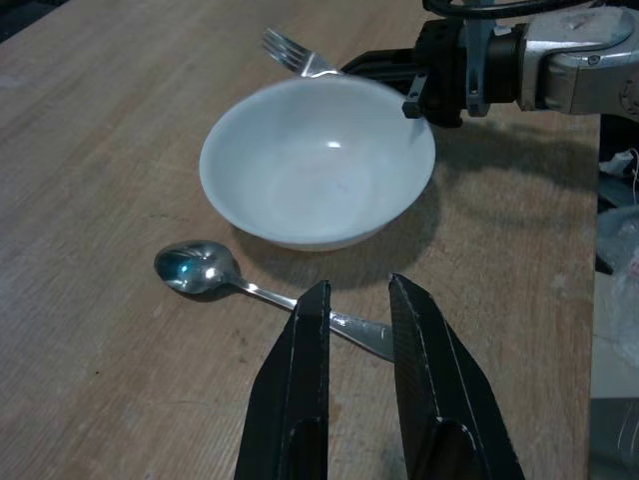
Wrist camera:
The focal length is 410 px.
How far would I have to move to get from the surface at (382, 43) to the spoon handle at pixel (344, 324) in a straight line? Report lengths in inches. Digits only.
13.2
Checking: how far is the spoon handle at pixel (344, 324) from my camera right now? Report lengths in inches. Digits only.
9.5
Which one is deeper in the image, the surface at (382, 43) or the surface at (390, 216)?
surface at (382, 43)
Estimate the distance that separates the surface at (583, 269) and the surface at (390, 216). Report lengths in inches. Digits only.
5.2
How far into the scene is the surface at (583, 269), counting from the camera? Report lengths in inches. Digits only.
10.2
